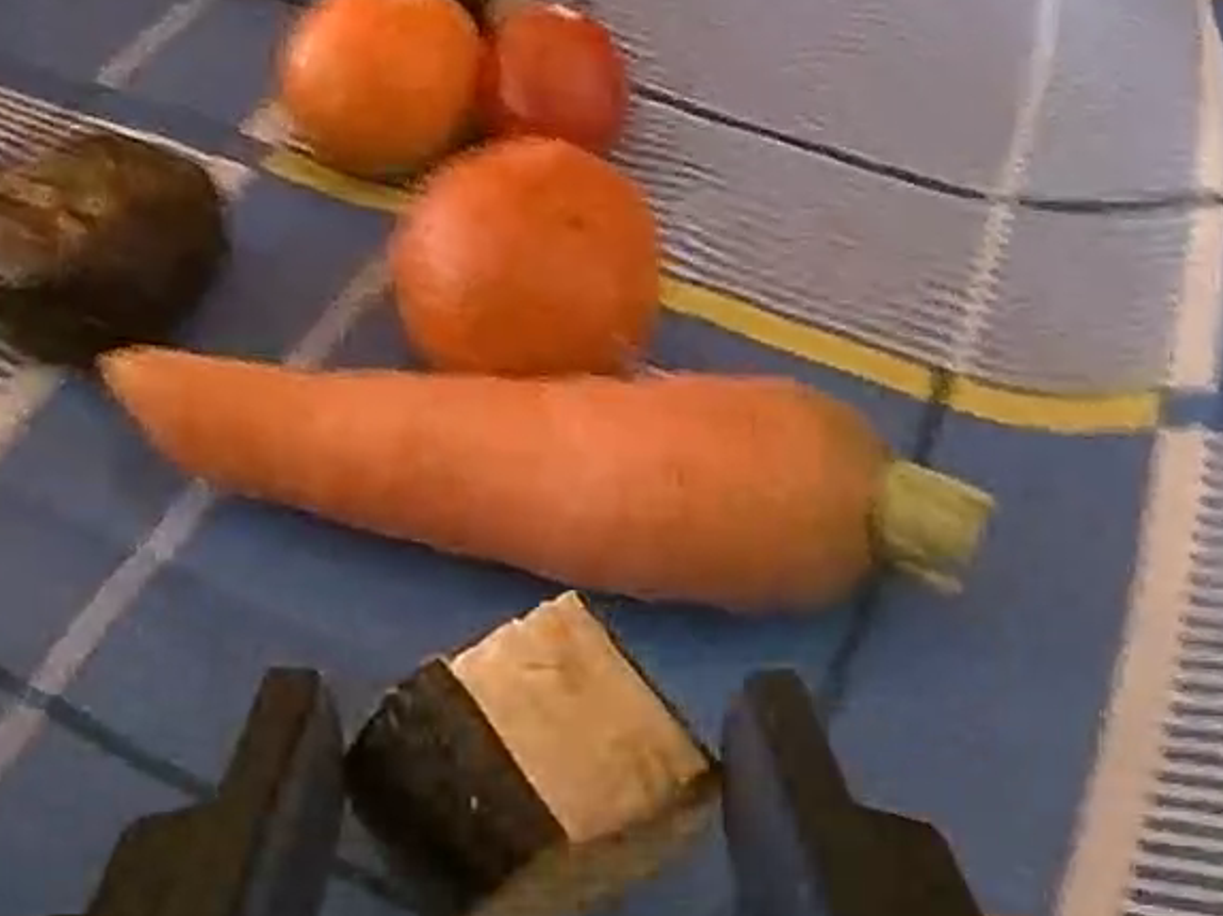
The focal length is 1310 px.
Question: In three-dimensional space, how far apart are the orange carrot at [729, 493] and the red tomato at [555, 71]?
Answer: Approximately 9.4 cm

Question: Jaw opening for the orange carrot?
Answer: Approximately 2.5 cm

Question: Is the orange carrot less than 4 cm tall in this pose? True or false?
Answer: True

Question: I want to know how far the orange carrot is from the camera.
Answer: Approximately 15.8 cm

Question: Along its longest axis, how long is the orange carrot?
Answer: Approximately 10.9 cm

